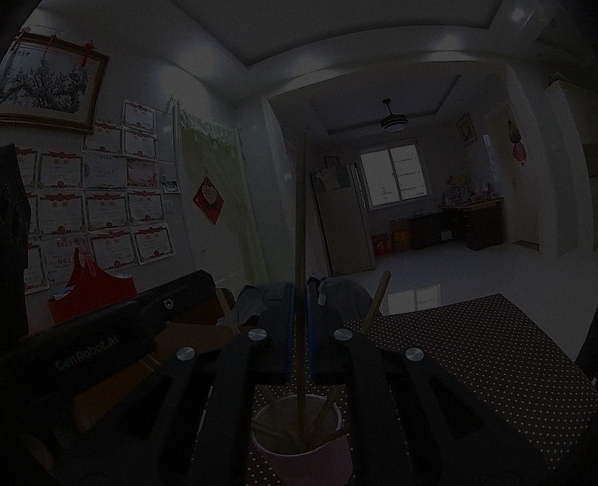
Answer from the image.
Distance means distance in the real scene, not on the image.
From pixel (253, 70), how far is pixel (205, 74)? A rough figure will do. 0.5 m
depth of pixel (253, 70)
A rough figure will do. 1.8 m
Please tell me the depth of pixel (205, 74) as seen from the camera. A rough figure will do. 1.7 m
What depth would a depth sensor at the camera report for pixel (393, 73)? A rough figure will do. 2.0 m
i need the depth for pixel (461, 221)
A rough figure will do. 3.6 m
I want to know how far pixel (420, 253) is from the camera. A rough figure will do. 3.7 m
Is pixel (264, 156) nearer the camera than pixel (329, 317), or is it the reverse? pixel (329, 317)
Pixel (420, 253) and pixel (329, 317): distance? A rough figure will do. 4.2 m
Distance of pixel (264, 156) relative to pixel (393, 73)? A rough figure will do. 1.7 m
